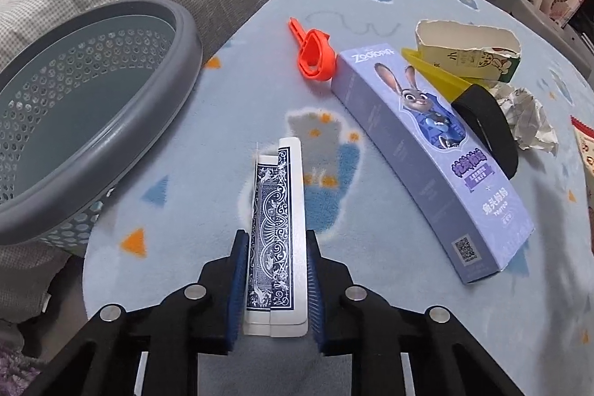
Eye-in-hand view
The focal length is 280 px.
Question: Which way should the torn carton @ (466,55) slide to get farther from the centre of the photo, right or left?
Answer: Right

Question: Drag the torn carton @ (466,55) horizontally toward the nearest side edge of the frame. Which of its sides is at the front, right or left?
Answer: Right

